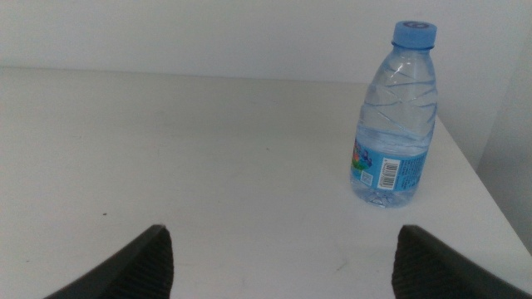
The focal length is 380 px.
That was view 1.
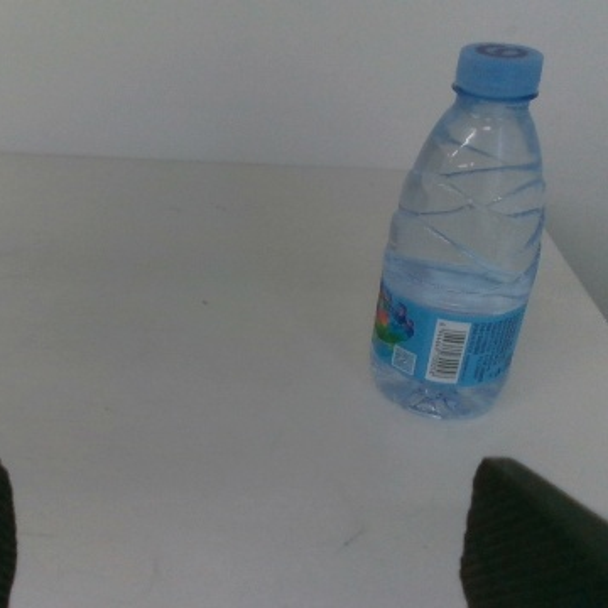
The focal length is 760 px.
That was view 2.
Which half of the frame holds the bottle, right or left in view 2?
Right
